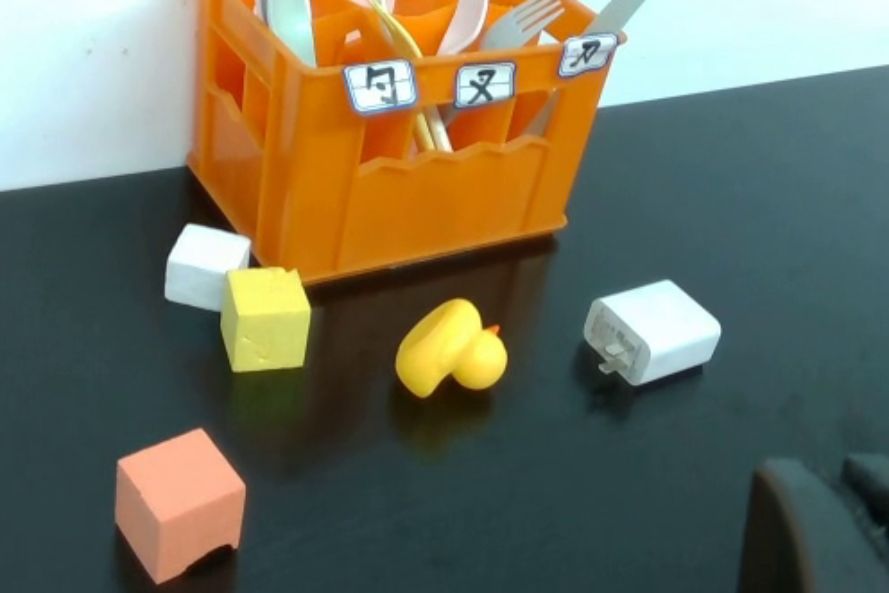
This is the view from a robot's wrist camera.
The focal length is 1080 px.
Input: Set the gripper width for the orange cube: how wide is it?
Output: Just about 5.0cm.
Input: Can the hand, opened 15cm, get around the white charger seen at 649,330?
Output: yes
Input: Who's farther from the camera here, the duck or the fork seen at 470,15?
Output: The fork.
